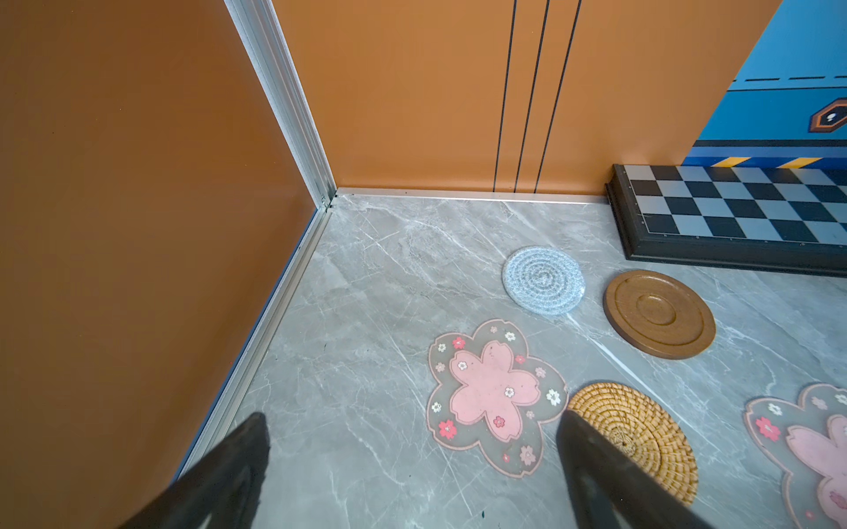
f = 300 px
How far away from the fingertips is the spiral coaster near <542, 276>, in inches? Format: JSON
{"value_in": 14.2}
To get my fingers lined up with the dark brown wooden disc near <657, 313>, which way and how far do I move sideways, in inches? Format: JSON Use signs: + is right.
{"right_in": 11.8}
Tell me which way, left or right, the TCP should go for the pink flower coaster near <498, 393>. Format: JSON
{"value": "right"}
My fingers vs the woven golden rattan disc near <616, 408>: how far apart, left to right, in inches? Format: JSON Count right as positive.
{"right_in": 8.3}
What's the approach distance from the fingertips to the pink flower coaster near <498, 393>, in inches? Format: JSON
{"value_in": 6.6}
